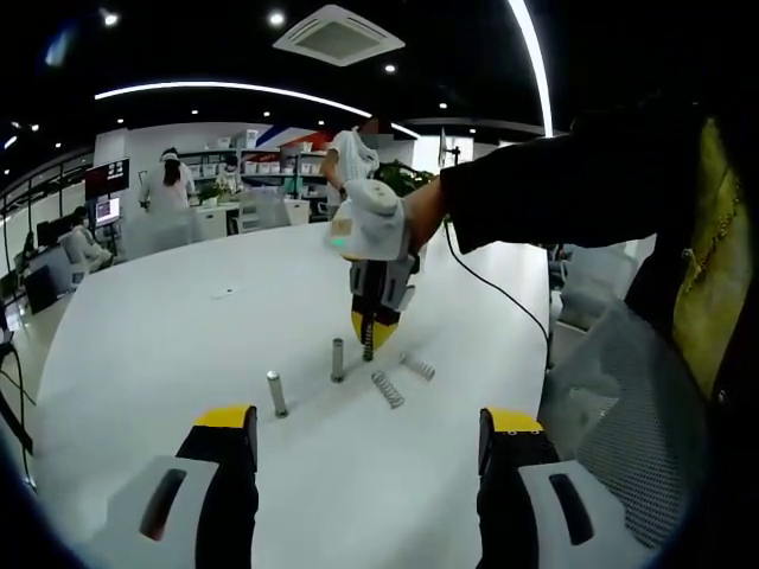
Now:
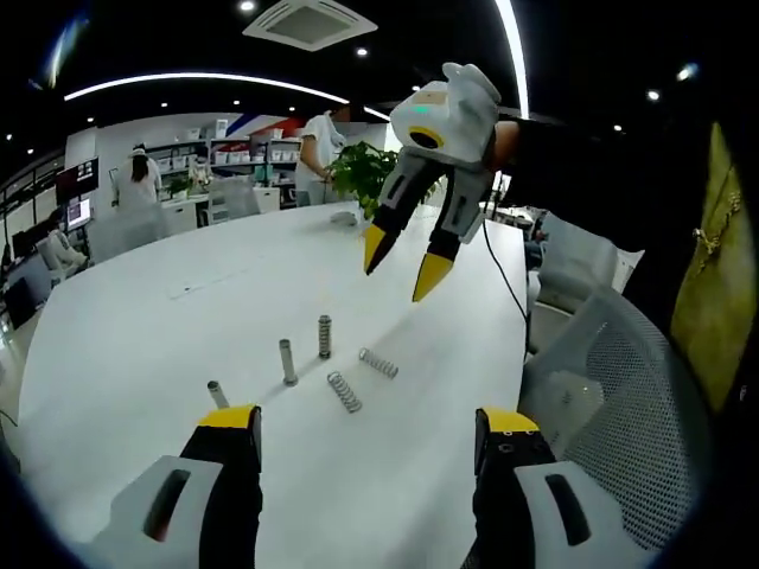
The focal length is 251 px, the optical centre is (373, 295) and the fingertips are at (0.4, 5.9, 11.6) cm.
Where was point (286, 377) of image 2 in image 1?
[334, 374]
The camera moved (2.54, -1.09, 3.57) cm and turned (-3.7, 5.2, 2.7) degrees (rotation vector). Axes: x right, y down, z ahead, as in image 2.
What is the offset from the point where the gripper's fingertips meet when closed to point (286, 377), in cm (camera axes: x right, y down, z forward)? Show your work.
In image 1: (334, 374)
Lens distortion: too large to triangulate
Depth by eye ≈ 25.3 cm
Right of the camera ≈ -9.6 cm
Down from the camera ≈ 9.0 cm
Offset = (right, down, depth) − fingertips = (-9.6, 9.0, 25.3) − (0.4, 5.9, 11.6) = (-10.0, 3.1, 13.7) cm
Is that point where the fingertips would close? no
